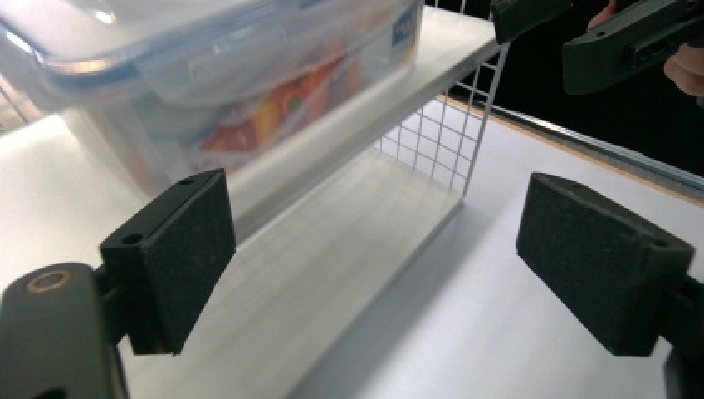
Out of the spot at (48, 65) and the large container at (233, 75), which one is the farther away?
the large container at (233, 75)

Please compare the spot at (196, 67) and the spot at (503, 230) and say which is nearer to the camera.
the spot at (196, 67)

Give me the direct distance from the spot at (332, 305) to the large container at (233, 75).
23.8 cm

